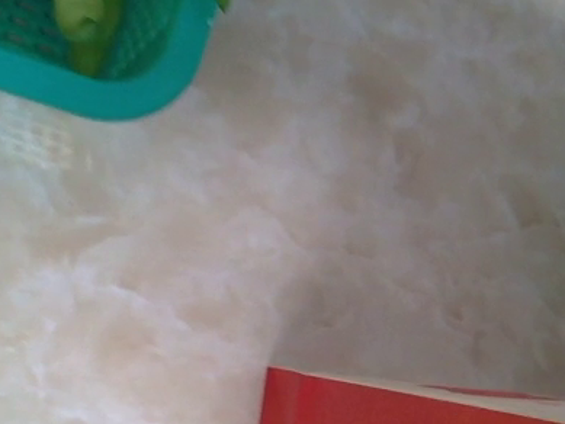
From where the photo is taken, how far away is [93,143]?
0.957ft

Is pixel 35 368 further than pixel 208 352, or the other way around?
pixel 208 352

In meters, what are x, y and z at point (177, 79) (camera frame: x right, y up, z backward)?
(-0.037, 0.046, -0.202)

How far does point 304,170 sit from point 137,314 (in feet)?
0.404

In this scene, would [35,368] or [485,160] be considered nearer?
[35,368]

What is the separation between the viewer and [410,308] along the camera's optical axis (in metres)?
0.340

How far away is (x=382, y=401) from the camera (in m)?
0.191

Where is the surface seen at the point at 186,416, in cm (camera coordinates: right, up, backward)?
(-4.9, -10.5, -28.5)

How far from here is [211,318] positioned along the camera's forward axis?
29.8 centimetres

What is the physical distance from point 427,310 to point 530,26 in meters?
0.209

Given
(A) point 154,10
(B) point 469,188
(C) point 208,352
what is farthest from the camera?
(B) point 469,188

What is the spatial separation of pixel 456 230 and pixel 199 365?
17.8 centimetres

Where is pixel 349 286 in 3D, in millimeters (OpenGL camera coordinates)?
(38, -43, -328)

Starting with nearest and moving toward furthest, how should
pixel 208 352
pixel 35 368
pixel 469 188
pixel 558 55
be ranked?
1. pixel 35 368
2. pixel 208 352
3. pixel 469 188
4. pixel 558 55

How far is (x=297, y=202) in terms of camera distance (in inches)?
12.81

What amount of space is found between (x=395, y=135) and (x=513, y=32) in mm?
120

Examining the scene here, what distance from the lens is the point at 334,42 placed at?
35.1cm

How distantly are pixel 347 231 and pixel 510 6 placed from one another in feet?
0.654

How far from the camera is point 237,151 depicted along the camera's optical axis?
1.044 ft

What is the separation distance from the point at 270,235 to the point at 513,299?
6.47 inches

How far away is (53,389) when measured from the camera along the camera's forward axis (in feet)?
0.868

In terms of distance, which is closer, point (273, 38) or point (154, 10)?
point (154, 10)

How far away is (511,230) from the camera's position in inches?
14.72
